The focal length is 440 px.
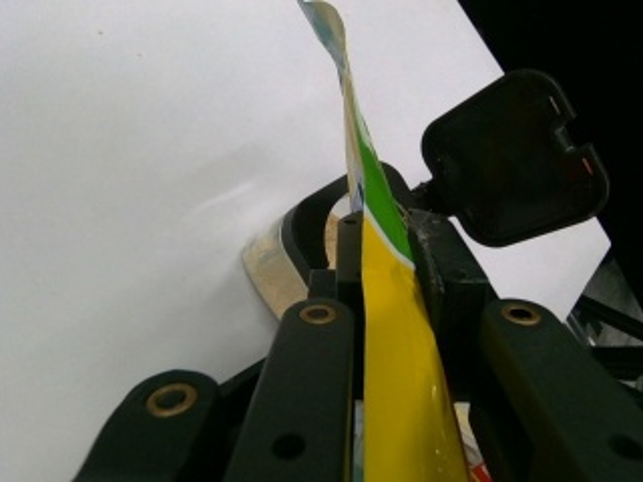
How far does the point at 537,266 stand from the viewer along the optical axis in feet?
1.26

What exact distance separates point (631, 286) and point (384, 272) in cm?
159.4

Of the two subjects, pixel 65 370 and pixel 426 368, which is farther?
pixel 65 370

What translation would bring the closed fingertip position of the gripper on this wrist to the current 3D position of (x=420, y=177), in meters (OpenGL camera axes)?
(0.063, 0.052, -0.232)

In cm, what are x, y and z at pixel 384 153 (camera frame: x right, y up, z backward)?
(4.9, 6.7, -33.2)

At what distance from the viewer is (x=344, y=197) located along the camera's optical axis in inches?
8.29

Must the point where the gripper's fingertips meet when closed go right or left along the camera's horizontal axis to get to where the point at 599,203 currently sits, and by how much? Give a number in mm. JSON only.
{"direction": "right", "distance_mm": 102}

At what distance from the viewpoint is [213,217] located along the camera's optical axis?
0.862 feet

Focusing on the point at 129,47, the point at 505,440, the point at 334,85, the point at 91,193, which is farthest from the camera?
the point at 334,85

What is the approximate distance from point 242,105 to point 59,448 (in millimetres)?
212

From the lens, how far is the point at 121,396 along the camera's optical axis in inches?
8.81

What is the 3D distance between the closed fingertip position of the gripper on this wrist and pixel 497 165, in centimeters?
11.8

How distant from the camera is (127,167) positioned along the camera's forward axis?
247 mm

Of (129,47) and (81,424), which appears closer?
(81,424)

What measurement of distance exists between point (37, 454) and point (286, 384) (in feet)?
0.67

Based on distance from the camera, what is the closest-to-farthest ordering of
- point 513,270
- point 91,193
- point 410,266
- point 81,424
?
point 410,266
point 81,424
point 91,193
point 513,270

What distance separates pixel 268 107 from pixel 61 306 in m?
0.17

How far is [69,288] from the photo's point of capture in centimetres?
22.3

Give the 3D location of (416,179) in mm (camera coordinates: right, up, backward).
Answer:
(76, 48, -341)

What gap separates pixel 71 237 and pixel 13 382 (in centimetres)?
7.1

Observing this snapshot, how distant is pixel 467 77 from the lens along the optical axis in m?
0.39

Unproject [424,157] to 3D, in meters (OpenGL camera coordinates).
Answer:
(0.055, 0.044, -0.225)

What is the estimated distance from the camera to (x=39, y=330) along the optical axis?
21.4cm

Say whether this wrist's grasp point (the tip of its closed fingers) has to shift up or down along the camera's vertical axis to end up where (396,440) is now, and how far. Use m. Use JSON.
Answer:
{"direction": "down", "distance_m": 0.027}

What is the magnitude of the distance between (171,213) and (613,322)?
1.45m

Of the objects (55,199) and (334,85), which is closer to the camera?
(55,199)

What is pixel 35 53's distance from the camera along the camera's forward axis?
238 millimetres
